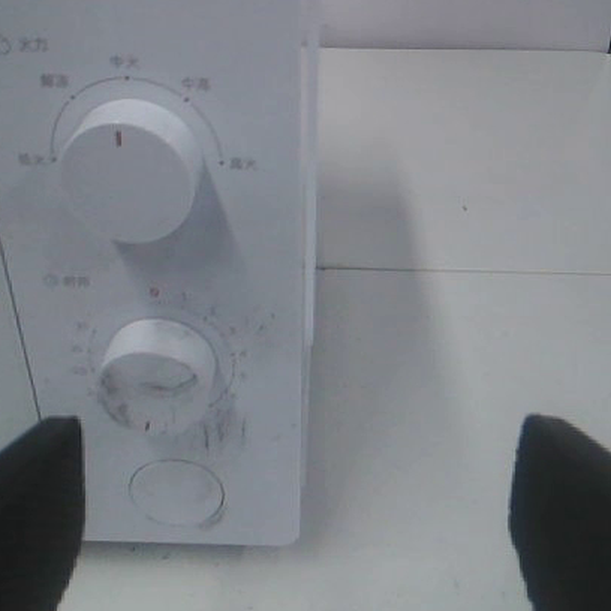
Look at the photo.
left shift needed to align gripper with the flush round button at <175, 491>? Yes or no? yes
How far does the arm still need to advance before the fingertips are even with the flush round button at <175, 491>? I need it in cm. 13.7 centimetres
